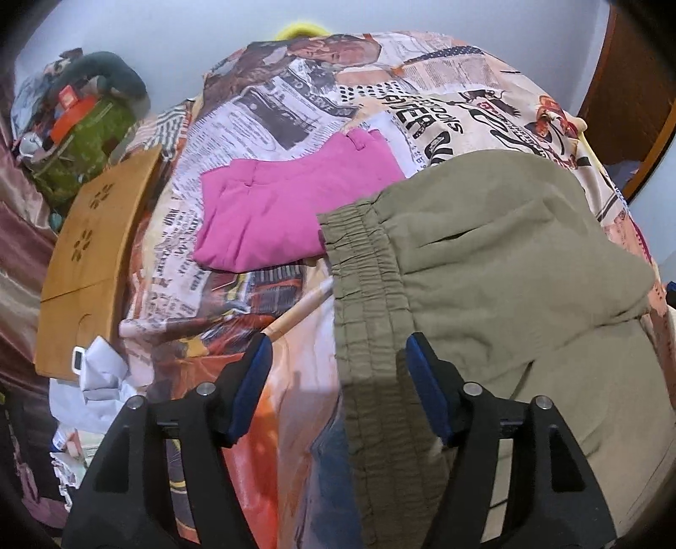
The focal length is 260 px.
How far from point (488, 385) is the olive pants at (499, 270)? 0.073m.
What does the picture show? A black gripper with blue pads is over a bed with a newspaper-print cover, where a pink garment and an olive garment with an elastic waistband are lying.
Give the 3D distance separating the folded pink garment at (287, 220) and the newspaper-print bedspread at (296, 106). 0.283m.
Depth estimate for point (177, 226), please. 0.289m.
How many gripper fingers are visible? Two
